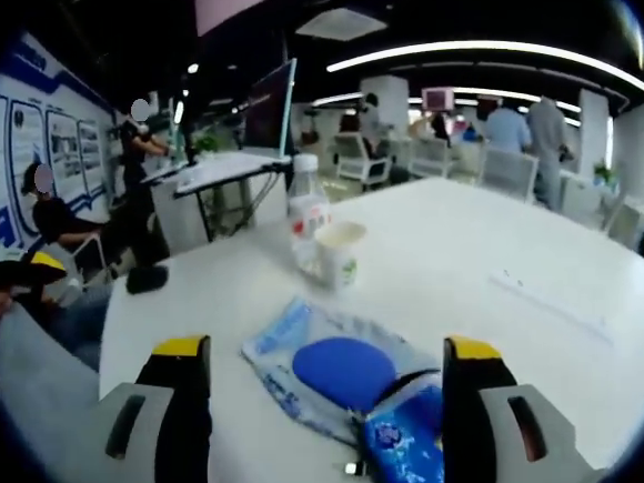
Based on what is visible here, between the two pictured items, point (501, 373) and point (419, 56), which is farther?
point (419, 56)

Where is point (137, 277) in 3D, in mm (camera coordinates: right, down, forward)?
(-345, 68, 337)

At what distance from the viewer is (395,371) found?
19.5 centimetres

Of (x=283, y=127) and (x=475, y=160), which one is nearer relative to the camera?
(x=283, y=127)

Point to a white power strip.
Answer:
(544, 301)

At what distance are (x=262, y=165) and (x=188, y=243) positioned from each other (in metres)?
1.45

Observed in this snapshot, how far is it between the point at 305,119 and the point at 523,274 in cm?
537.3

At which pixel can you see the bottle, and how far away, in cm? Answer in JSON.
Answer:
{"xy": [307, 227], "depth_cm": 33.4}

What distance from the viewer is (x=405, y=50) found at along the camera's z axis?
9.622 feet

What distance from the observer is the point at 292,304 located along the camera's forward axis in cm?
27.5

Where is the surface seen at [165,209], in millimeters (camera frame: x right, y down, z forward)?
(-1153, -233, 1457)

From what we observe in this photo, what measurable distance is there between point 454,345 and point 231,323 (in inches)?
10.55

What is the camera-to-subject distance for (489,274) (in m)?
0.32

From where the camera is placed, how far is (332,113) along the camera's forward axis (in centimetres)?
479.8

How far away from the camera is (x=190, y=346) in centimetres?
8.3

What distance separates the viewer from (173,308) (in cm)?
30.1

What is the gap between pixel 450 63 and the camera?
11.717 ft

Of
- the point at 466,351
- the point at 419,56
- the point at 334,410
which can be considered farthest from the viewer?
the point at 419,56

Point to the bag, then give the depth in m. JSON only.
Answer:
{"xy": [279, 385], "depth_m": 0.193}

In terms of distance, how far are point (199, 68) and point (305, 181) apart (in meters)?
4.84
